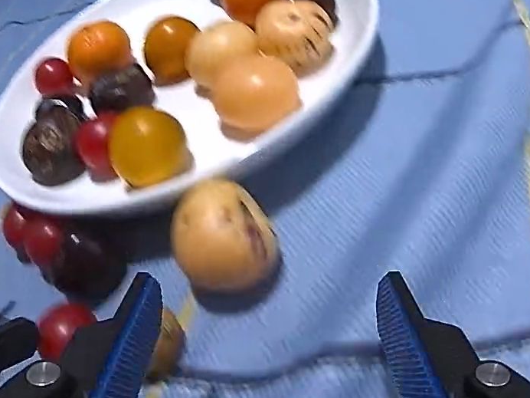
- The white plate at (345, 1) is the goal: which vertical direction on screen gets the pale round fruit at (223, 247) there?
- Up
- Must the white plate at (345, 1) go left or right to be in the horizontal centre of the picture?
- Left
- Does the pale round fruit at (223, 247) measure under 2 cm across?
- No
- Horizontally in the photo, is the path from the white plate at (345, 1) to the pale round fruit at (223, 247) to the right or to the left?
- Left
